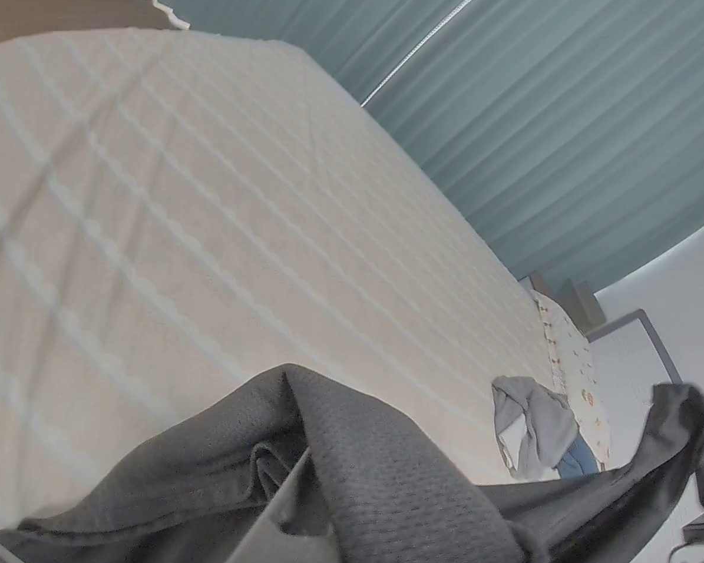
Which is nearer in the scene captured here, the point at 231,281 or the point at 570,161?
the point at 231,281

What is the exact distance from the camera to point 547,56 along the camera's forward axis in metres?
0.952

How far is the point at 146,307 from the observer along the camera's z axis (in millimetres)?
258

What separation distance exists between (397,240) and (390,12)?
3.734 ft

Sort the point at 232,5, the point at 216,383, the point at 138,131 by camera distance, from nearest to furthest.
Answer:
1. the point at 216,383
2. the point at 138,131
3. the point at 232,5

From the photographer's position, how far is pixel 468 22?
3.197ft

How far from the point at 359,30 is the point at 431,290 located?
124.4 centimetres

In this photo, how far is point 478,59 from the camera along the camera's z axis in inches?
41.65

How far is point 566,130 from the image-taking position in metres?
1.107

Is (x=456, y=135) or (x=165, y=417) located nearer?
(x=165, y=417)

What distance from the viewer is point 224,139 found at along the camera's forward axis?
1.459ft

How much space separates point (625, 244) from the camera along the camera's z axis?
1.319 metres

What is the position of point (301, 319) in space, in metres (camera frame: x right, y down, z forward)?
(-0.063, 0.048, 0.383)

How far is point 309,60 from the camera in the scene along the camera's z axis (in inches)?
38.05

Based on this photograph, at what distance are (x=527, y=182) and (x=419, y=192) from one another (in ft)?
2.444

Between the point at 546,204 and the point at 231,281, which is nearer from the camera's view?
the point at 231,281

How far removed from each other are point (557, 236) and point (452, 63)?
1036mm

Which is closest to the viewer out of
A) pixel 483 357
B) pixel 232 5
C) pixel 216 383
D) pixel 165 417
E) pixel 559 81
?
pixel 165 417

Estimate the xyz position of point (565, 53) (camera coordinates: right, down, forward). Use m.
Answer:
(0.911, -0.963, 0.915)

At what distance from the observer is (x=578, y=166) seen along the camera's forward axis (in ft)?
3.886

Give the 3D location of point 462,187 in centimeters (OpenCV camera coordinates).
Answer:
(55.5, -46.8, 142.8)

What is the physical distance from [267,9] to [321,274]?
1536 mm
